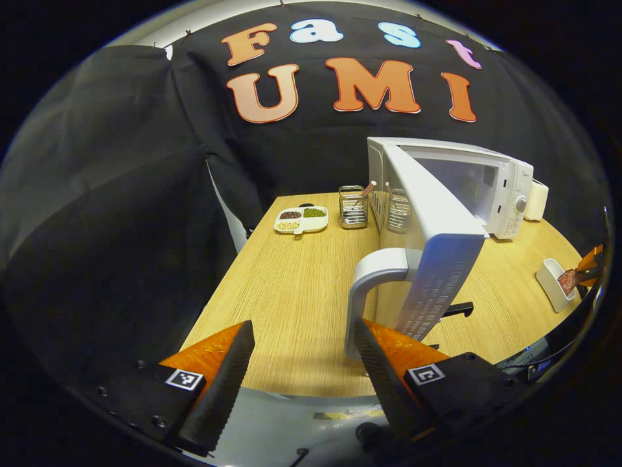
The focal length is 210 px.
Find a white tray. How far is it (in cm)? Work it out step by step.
Position in the image: (312, 224)
Opposite edges: (274, 223), (328, 218)
Size in pixels = √((328 − 274)² + (223 − 218)²) = 54 px
Physical size ≈ 16.8 cm
Depth = focal length × physical size / size in pixels = 210 × 16.8 / 54 = 65.3 cm
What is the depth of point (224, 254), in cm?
108.0
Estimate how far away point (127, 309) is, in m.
0.458
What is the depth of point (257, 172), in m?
0.949
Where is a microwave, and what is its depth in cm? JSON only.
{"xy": [433, 234], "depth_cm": 7.4}
